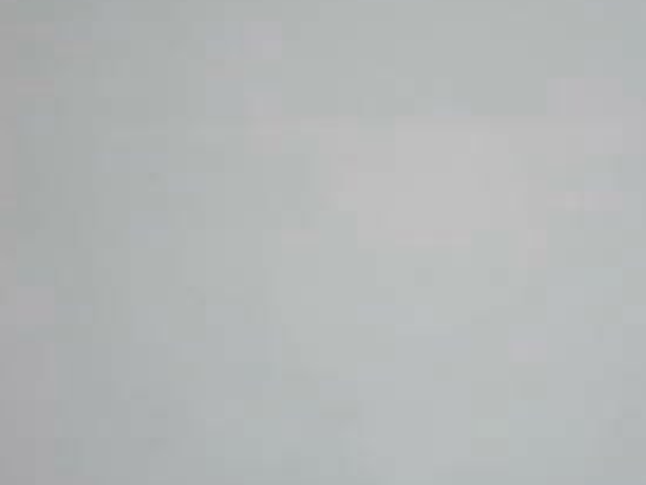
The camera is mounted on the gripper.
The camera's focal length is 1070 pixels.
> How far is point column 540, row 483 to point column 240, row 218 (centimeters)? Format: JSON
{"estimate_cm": 11.7}
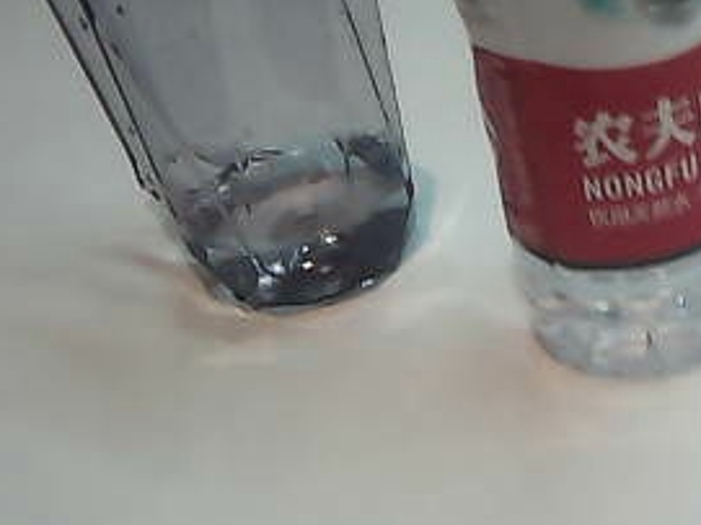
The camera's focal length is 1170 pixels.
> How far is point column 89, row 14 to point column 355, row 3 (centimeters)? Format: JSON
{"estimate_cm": 6.5}
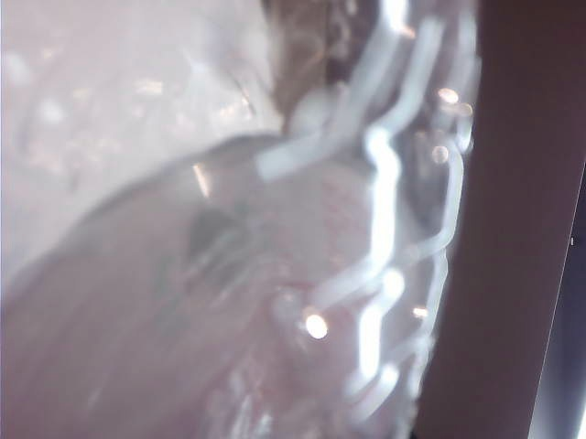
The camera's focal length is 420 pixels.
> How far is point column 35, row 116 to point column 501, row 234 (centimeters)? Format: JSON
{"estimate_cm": 47.7}
